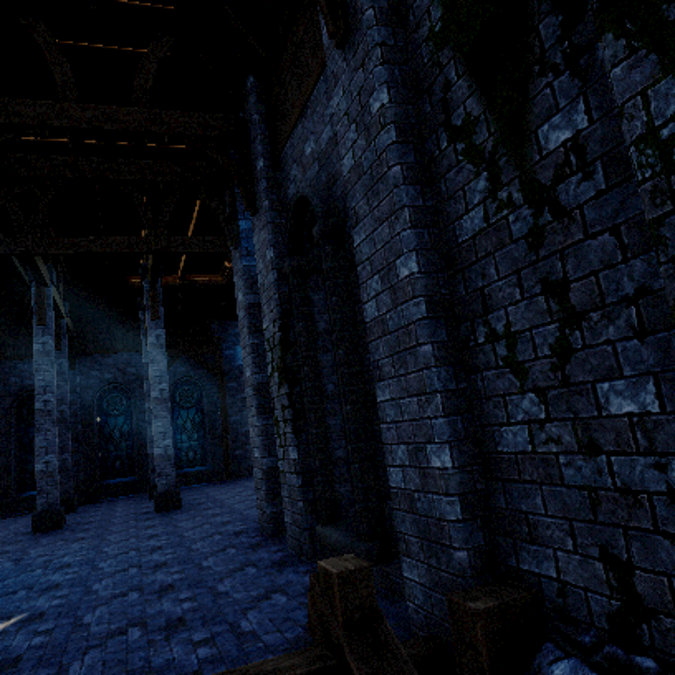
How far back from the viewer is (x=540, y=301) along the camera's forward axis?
333 centimetres

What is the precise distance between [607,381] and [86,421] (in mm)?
22169

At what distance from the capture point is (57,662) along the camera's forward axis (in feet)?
15.7

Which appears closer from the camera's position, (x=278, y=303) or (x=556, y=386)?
(x=556, y=386)

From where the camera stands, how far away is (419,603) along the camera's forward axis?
14.5 ft

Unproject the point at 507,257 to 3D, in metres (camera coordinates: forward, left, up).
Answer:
(3.57, -1.13, 0.54)

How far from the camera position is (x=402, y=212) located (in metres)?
4.25

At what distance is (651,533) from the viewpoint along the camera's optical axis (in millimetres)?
2763

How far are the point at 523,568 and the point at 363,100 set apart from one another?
156 inches

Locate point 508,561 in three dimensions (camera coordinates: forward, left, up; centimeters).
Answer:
(380, -119, -156)

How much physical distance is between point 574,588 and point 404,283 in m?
2.34

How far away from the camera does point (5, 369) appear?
20738 mm

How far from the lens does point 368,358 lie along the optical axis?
568cm

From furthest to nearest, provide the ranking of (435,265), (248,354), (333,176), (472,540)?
1. (248,354)
2. (333,176)
3. (435,265)
4. (472,540)

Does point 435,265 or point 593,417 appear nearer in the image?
point 593,417

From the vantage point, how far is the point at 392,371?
4.57 meters

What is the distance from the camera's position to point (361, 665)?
11.2 feet

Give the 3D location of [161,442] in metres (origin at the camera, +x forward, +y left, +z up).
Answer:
(15.13, 5.08, -3.00)

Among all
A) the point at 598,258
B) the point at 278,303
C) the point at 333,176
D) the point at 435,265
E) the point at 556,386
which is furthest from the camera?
the point at 278,303

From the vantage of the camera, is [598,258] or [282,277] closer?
[598,258]

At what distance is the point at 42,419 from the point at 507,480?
1394 centimetres

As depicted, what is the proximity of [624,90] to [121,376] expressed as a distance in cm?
2266

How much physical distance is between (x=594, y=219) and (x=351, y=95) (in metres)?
2.90
